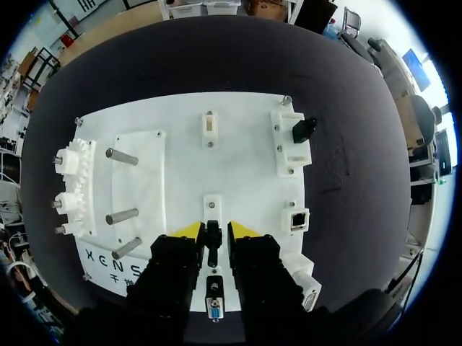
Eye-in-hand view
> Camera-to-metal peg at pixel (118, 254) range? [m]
0.082 m
